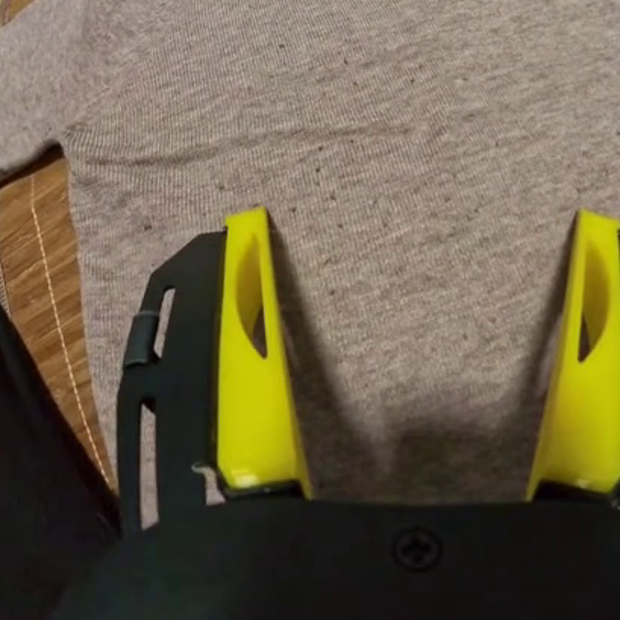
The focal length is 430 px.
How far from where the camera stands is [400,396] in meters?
0.199

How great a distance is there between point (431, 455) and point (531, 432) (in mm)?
47

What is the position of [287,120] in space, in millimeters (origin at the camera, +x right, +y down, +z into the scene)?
(-17, -108, 235)

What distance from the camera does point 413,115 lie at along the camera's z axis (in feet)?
0.716

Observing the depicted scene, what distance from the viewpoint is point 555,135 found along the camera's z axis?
0.197 meters

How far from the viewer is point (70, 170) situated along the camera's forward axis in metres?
0.261

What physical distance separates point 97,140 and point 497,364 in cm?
27.9

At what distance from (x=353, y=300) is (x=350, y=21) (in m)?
0.186

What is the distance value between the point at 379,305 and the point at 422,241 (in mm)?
39

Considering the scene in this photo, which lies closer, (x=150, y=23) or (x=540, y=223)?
(x=540, y=223)

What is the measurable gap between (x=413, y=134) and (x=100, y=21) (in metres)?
0.285

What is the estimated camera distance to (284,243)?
22.3cm

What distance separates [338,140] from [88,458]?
230mm

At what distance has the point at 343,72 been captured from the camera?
0.233 m

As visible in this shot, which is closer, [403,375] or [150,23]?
[403,375]

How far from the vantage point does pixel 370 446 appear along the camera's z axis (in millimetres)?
199

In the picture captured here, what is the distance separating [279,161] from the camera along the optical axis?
0.760ft

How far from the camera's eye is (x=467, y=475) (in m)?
0.186

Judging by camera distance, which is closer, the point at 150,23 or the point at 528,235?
the point at 528,235

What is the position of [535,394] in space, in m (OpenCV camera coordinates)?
(0.103, 0.044, 0.183)

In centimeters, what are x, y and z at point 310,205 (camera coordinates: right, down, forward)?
(-0.1, -5.5, 22.3)
